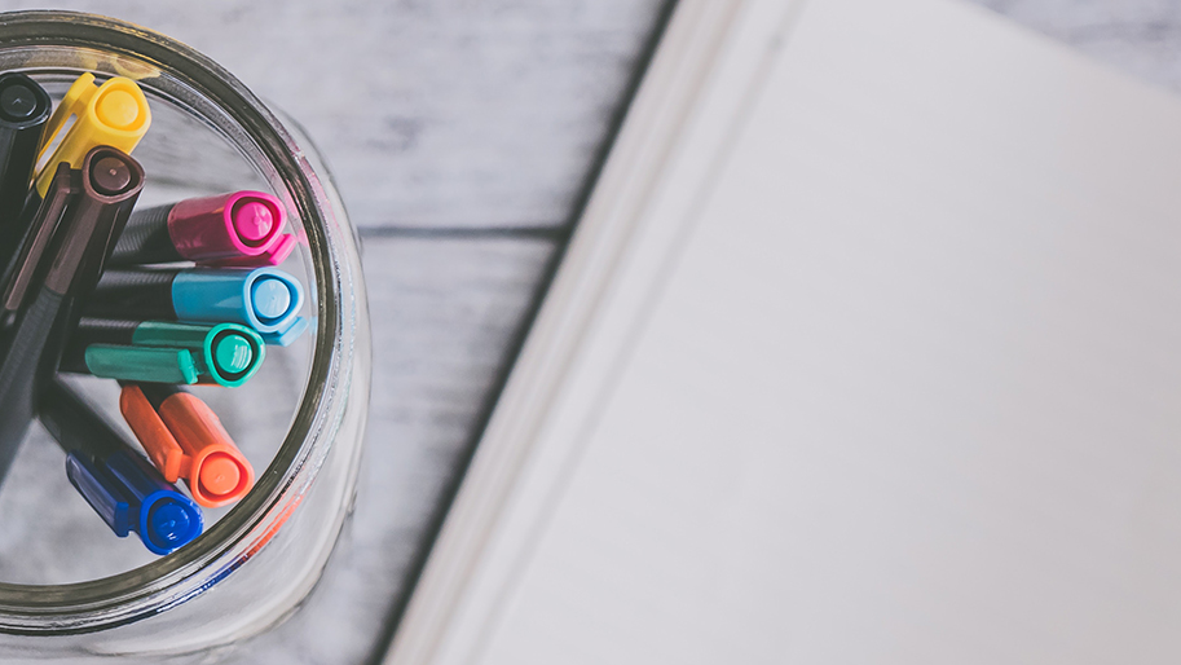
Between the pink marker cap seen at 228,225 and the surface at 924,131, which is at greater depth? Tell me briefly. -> The surface at 924,131.
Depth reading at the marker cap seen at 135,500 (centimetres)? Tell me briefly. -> It's about 20.8 centimeters away.
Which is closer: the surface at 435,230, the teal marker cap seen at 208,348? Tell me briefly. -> The teal marker cap seen at 208,348 is closer.
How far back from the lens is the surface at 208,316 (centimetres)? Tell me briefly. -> Roughly 19.6 centimeters from the viewpoint.
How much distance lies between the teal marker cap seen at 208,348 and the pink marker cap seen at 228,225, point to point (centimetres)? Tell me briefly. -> Somewhere around 2.0 centimeters.
